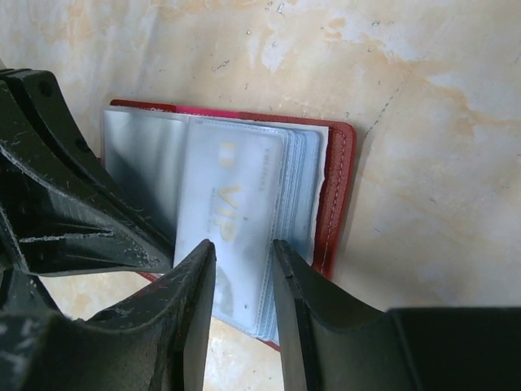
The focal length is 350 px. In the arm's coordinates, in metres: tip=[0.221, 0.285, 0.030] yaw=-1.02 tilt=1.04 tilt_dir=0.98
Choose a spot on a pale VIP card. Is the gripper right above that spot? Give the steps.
Pale VIP card: at (234, 151)
Spot straight below the gripper: (256, 244)
Offset right in the picture ≈ -0.008 m
Offset up in the picture ≈ 0.042 m
Picture right, in the arm's axes = (cos(yaw), sin(yaw)) = (cos(-1.02), sin(-1.02)) = (0.523, -0.852)
Picture up, in the arm's axes = (-sin(yaw), cos(yaw)) = (0.852, 0.523)
Move = offset right × picture right + offset up × picture up = -0.008 × (0.523, -0.852) + 0.042 × (0.852, 0.523) = (0.032, 0.029) m
Goal = tip + move = (0.221, 0.285) + (0.032, 0.029) = (0.253, 0.314) m
Length of the move = √(0.032² + 0.029²) = 0.043 m
Lined up (within 0.02 m)? 0.043 ≥ 0.02, so no
